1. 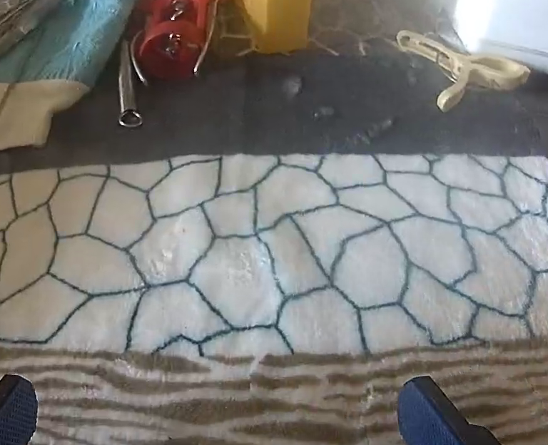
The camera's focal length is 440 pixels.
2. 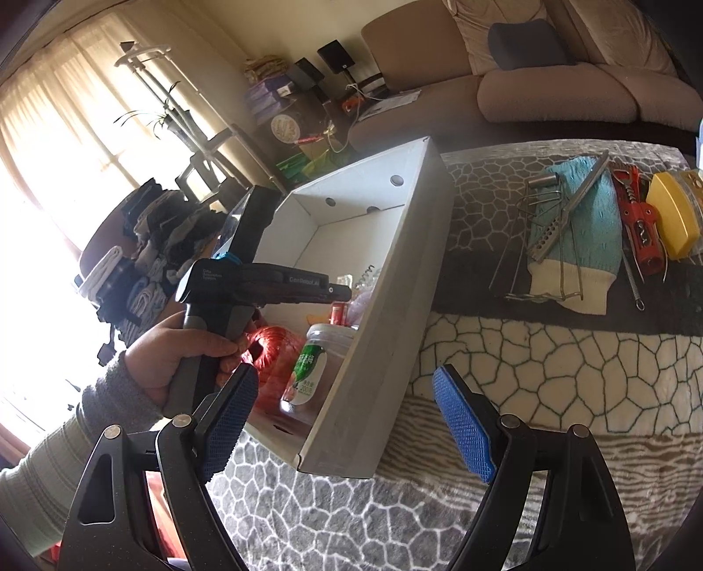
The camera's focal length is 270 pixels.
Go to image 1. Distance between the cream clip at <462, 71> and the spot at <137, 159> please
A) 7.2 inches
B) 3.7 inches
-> A
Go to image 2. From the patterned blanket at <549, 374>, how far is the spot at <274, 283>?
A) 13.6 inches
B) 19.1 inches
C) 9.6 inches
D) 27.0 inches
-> C
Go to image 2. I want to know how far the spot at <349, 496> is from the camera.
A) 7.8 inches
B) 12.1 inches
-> A
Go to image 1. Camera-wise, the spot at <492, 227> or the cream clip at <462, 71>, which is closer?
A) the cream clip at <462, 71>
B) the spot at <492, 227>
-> B
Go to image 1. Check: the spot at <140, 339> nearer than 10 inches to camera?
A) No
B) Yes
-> B
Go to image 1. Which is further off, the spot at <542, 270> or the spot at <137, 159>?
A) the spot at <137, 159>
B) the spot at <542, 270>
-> A
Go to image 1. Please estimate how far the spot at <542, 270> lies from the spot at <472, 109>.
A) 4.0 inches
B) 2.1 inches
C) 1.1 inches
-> A
